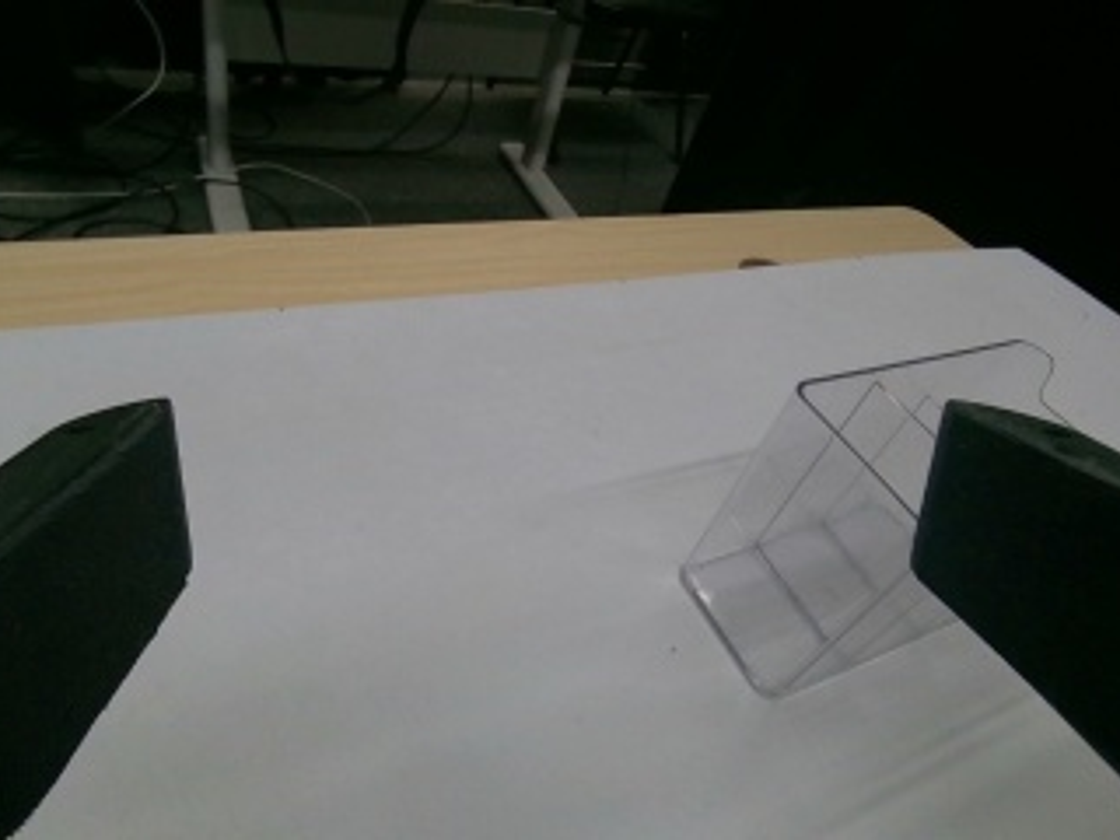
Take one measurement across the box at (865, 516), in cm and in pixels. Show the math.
Real size: about 14.7 cm
Opposite edges: (757, 686), (973, 347)
Size in pixels = sqrt((973 - 757)^2 + (686 - 347)^2) = 402 px
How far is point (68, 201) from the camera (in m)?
1.478
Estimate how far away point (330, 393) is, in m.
0.339
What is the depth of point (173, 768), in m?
0.218
